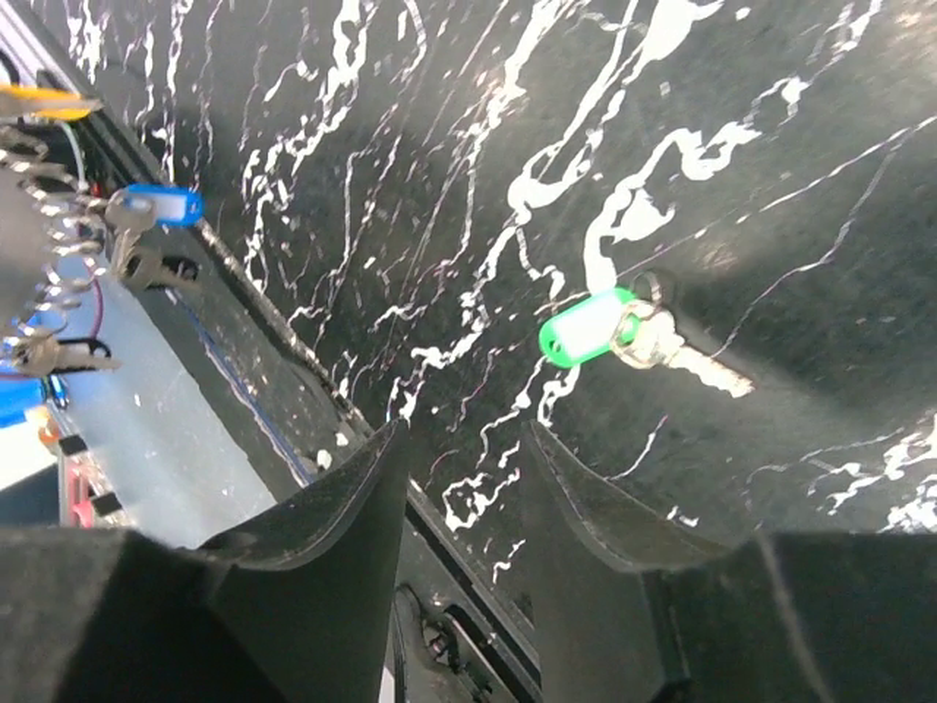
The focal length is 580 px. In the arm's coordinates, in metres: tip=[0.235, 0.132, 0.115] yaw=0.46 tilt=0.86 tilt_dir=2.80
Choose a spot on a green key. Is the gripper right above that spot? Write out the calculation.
Green key: at (577, 336)
Spot straight below the gripper: (626, 352)
Offset right in the image ≈ -0.021 m
Offset up in the image ≈ 0.003 m
Image right, in the arm's axes = (cos(yaw), sin(yaw)) = (cos(0.46), sin(0.46)) = (0.896, 0.444)
Image up, in the arm's axes = (-sin(yaw), cos(yaw)) = (-0.444, 0.896)
Move = offset right × image right + offset up × image up = -0.021 × (0.896, 0.444) + 0.003 × (-0.444, 0.896) = (-0.020, -0.007) m
Goal = tip + move = (0.235, 0.132) + (-0.020, -0.007) = (0.215, 0.125) m
Distance to move = √((-0.020)² + (-0.007)²) = 0.021 m
Lined up (within 0.02 m)? 0.021 ≥ 0.02, so no
